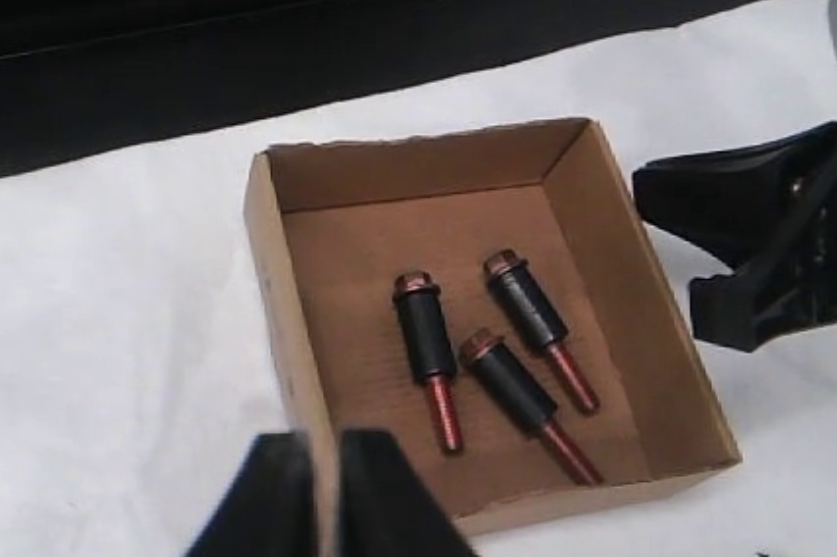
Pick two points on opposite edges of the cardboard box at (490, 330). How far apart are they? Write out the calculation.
Real size ≈ 15.4 cm
Edges: (451, 137), (530, 523)
Apparent size = √((530 − 451)² + (523 − 137)²) = 394 px
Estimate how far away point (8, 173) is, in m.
0.411
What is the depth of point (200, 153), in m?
0.428
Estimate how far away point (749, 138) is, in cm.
48.4
